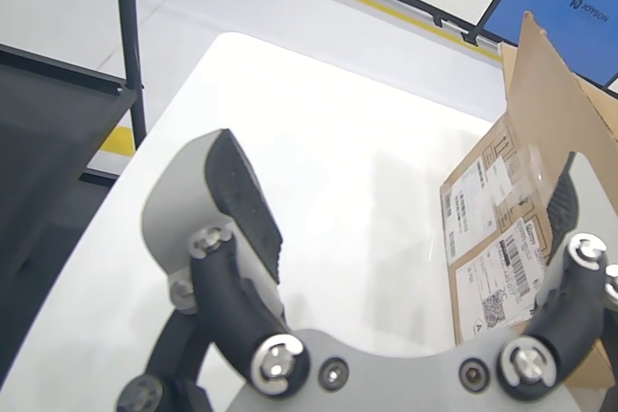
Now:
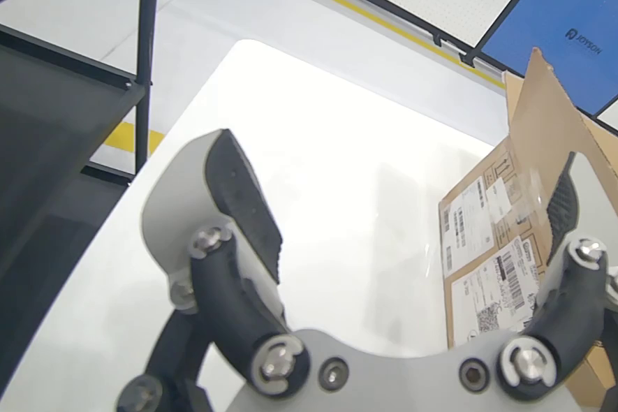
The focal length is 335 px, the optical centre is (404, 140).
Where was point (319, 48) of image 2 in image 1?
[317, 38]
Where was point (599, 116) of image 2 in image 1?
[609, 86]
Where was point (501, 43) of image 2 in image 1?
[503, 18]
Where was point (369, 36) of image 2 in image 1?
[368, 22]
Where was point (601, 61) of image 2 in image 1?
[609, 29]
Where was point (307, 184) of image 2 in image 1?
[299, 177]
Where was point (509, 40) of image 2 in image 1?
[511, 14]
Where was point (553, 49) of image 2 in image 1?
[553, 18]
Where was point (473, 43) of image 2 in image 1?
[475, 21]
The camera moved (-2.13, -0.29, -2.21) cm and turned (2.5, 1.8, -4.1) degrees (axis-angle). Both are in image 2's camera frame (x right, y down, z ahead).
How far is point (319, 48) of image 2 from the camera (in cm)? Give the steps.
In image 1: (317, 38)
Lens distortion: small
Corrected for the turn = (317, 38) rotated by (-2.5, -1.8, 4.1) degrees = (314, 47)
Disparity in x = 314 - 319 = -5 px, too small to triangulate
Depth ≈ 180.7 cm
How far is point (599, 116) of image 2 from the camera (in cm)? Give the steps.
In image 1: (609, 86)
Lens distortion: small
Corrected for the turn = (609, 86) rotated by (-2.5, -1.8, 4.1) degrees = (597, 116)
Disparity in x = 597 - 599 = -2 px, too small to triangulate
Depth ≈ 319.8 cm
